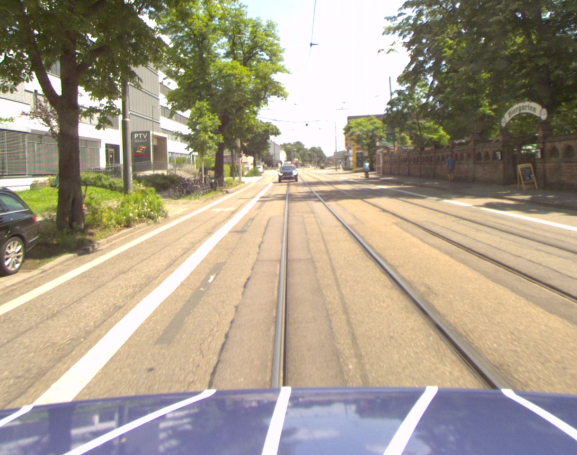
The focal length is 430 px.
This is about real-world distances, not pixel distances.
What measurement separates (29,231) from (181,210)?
33.4 ft

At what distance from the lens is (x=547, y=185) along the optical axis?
59.7 ft

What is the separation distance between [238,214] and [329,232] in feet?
19.2

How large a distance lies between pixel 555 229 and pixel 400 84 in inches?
1454

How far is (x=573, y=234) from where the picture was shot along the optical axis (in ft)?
29.6

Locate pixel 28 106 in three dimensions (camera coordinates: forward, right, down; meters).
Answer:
(24.55, -15.32, -7.17)

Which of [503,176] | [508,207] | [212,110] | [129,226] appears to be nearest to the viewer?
[129,226]

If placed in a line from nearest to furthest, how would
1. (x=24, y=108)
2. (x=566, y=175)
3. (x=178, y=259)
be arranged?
(x=178, y=259) < (x=566, y=175) < (x=24, y=108)

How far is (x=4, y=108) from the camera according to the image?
22.6 m

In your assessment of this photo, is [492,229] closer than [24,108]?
Yes

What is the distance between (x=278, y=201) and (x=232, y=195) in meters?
6.41

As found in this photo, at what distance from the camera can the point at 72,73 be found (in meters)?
9.41

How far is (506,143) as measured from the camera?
21572mm

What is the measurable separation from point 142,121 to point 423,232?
4378 centimetres

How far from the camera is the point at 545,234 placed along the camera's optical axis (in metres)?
9.15

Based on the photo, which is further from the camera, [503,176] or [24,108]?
[24,108]

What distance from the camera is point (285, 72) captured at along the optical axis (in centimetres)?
2683

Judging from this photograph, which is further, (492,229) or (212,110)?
(212,110)

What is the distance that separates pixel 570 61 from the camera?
19.9m

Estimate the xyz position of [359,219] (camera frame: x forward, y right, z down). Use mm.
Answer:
(12215, 1994, -276)

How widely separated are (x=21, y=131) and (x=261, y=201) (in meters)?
15.4

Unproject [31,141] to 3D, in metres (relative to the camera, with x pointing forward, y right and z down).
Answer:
(27.65, -16.89, -5.67)

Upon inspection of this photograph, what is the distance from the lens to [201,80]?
28.5 m
